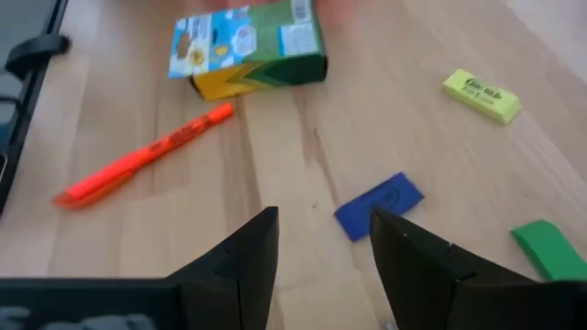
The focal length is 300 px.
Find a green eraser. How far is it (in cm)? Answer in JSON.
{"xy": [550, 248], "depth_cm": 15.2}
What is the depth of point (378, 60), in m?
0.237
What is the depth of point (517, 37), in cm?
23.0
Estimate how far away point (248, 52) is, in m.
0.218
